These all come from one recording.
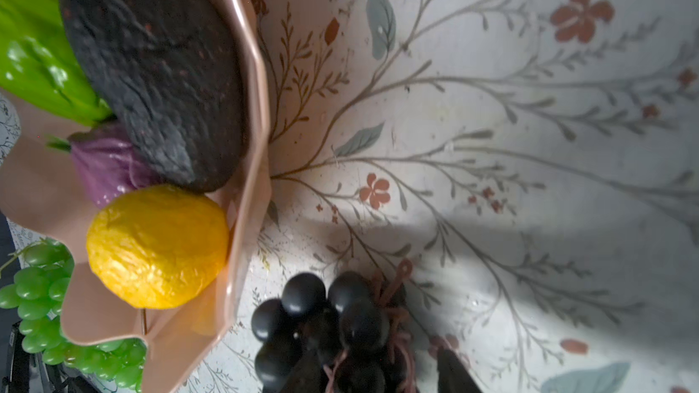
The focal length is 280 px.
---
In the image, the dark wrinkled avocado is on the left.
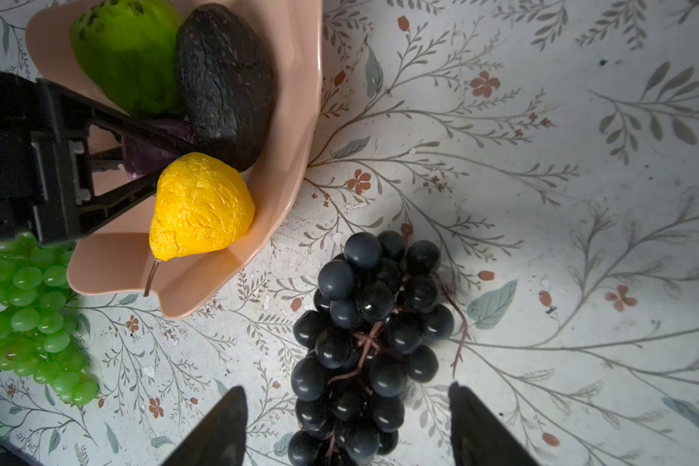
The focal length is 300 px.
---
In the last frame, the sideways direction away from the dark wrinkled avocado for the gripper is right.
